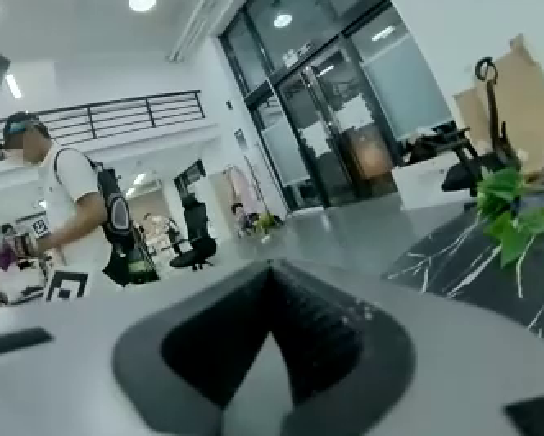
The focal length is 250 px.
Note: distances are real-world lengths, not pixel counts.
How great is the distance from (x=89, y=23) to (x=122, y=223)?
5456 millimetres

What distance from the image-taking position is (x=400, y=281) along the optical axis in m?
0.533

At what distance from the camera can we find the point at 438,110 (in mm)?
2663

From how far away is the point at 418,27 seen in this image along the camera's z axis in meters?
2.063

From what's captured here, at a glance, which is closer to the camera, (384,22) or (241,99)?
(384,22)

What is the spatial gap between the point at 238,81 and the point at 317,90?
2023mm

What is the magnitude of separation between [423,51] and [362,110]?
1.306 metres

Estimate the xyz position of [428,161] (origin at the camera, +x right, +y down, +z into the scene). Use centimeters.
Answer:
(172.2, -52.7, 242.8)

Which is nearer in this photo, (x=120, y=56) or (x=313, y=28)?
(x=313, y=28)

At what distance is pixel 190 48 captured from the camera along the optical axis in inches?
185.82

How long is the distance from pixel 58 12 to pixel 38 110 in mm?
2015

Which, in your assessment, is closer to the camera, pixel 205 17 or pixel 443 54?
pixel 443 54

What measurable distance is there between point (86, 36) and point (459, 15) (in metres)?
6.742

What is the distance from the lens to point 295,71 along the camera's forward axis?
3.791m

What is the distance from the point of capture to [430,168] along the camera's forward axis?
244.6cm

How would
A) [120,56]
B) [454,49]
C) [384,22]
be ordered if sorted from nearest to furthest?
[454,49] < [384,22] < [120,56]

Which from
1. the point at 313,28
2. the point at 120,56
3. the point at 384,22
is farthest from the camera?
the point at 120,56

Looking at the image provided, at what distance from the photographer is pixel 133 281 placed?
1151 millimetres

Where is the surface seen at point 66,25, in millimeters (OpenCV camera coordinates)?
(-4295, -3535, 3070)

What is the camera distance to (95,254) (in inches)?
37.33

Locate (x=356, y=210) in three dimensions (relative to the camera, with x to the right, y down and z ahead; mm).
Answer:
(1321, -79, 3868)

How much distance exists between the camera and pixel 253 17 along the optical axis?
154.50 inches

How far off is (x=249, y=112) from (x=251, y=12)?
7.168 feet
